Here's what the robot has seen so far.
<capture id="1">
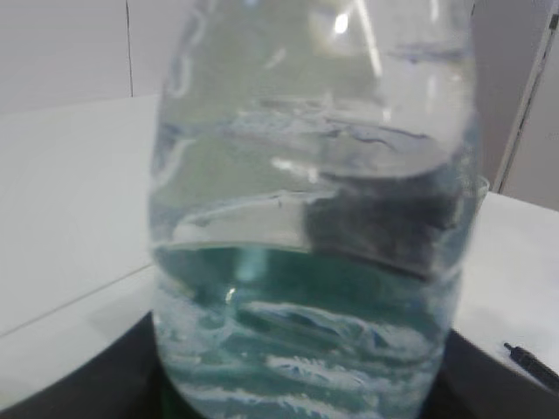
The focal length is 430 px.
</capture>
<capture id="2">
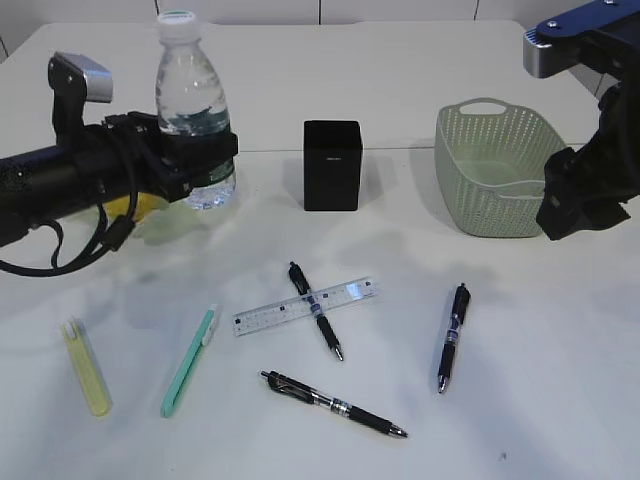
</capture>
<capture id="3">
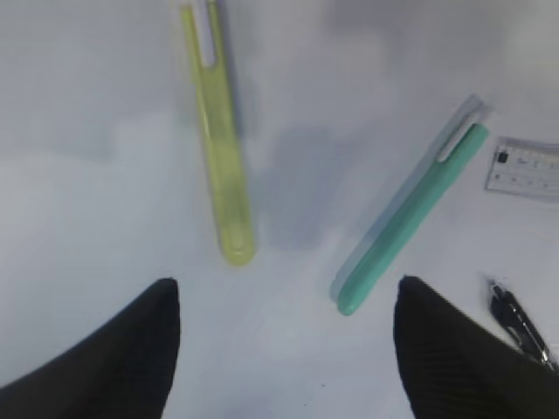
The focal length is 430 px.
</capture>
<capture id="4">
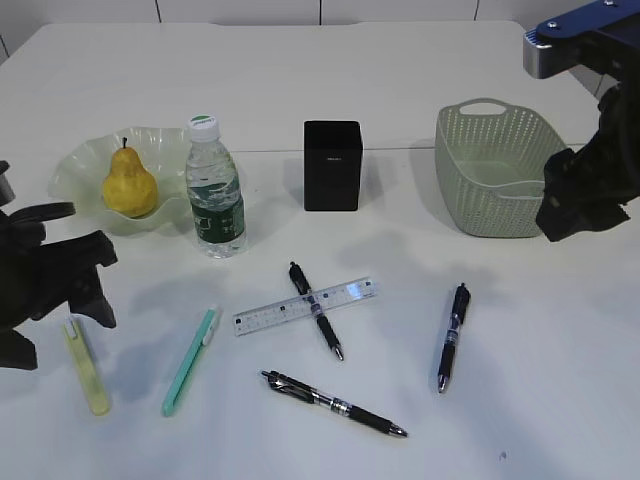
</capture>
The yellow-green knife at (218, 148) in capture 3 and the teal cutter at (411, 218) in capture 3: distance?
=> About 4.1 inches.
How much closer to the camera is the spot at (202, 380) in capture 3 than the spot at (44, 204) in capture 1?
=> 12.0 inches.
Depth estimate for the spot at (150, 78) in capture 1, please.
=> About 41.1 inches.
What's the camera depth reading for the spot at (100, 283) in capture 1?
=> About 15.7 inches.
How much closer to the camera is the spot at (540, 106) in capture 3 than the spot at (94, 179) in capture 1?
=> 14.6 inches.
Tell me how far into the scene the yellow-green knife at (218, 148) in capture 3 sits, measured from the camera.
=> About 7.6 inches.
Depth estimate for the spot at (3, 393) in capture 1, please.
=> About 11.2 inches.
